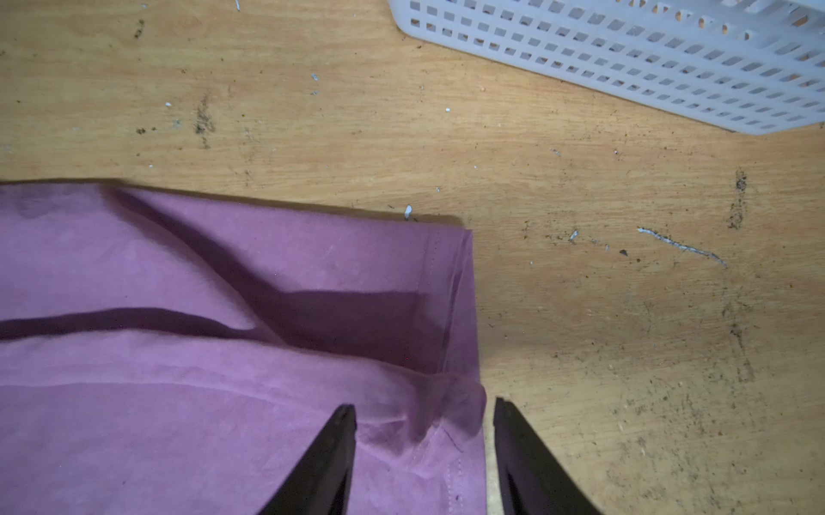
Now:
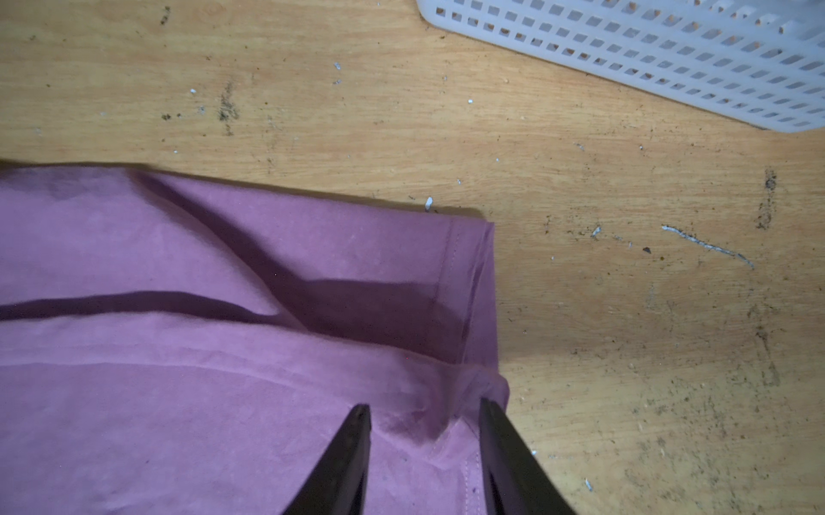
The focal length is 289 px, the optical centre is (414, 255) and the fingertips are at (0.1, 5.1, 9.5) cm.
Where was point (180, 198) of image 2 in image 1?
[155, 212]
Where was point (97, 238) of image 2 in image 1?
[69, 256]
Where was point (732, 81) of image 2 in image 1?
[698, 87]
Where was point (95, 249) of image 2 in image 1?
[66, 268]
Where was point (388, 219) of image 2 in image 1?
[367, 228]
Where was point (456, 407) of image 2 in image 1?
[434, 417]
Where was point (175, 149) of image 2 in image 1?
[150, 164]
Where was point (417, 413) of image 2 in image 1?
[396, 423]
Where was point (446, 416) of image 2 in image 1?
[425, 426]
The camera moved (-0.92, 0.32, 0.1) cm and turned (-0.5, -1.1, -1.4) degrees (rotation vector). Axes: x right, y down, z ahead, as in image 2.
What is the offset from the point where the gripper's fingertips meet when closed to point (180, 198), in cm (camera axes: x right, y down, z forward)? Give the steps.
Match in image 1: (155, 212)
Lens distortion: small, but non-square pixels can throw off triangulation
Depth by eye ~ 17.0 cm
Right of the camera ~ -13.8 cm
Down from the camera ~ -3.2 cm
Offset = (right, down, depth) - fingertips = (-13.8, -3.2, 17.0) - (0.1, 5.1, 9.5) = (-13.9, -8.3, 7.5) cm
Between the fingers? no
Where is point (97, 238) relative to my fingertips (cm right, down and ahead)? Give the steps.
Match in image 1: (69, 256)
Lens distortion: small
Corrected for the turn = (69, 256) rotated by (0.5, 1.1, 1.4) degrees = (82, 245)
Disparity in x = 82 - 97 = -15 px
Pixels from centre = 82 - 414 = -332 px
Depth = (focal length * move right - pixels from centre * move ahead) / disparity = (289 * (-0.92) - (-332) * 0.1) / (-15) = (-265.88 - (-33.2)) / (-15) = -232.68 / (-15) = 15.5 cm
Right of the camera = (x - centre x) * depth / focal length = (97 - 414) * 15.5 / 289 = -17.0 cm
Down from the camera = (y - centre y) * depth / focal length = (238 - 255) * 15.5 / 289 = -0.9 cm
Offset = (right, down, depth) - fingertips = (-17.0, -0.9, 15.5) - (0.1, 5.1, 9.5) = (-17.1, -6.0, 6.0) cm
Between the fingers? no
